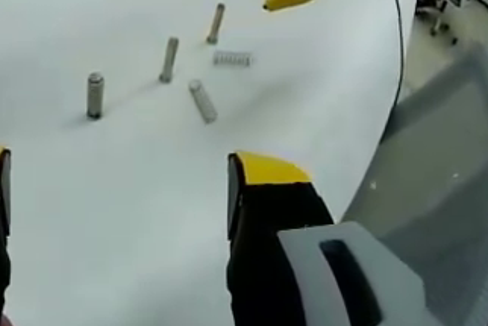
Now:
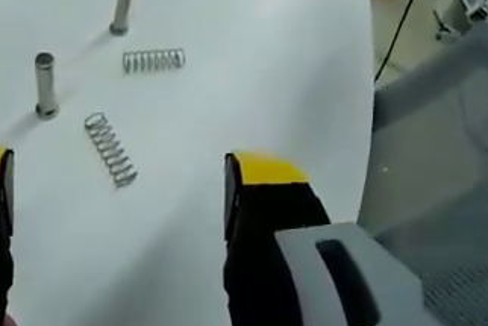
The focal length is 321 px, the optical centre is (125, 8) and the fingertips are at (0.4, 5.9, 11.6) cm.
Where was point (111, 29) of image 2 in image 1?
[207, 39]
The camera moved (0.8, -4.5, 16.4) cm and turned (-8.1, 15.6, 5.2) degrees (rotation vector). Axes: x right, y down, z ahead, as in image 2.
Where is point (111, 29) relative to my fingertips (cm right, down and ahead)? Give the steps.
Same point in image 1: (207, 39)
Lens distortion: small
With the camera's turn undone = (207, 39) rotated by (8.1, -15.6, -5.2) degrees = (118, -10)
Shift in y = -10 − 29 = -39 px
Pixels from centre = -10 − 8 = -18 px
Depth = (focal length × move down − pixels from centre × move ahead) ÷ shift = (321 × (-4.5) − (-18) × 16.4) ÷ (-39) = (-1444.5 − (-295.2)) ÷ (-39) = -1149.3 ÷ (-39) = 29.5 cm
Right of the camera = (x − centre x) × depth ÷ focal length = (111 − 125) × 29.5 ÷ 321 = -1.3 cm
Down from the camera = (y − centre y) × depth ÷ focal length = (29 − 8) × 29.5 ÷ 321 = 1.9 cm
From the fingertips = (right, down, depth) − fingertips = (-1.3, 1.9, 29.5) − (0.4, 5.9, 11.6) = (-1.7, -4.0, 17.9) cm
Is that point where the fingertips would close? no
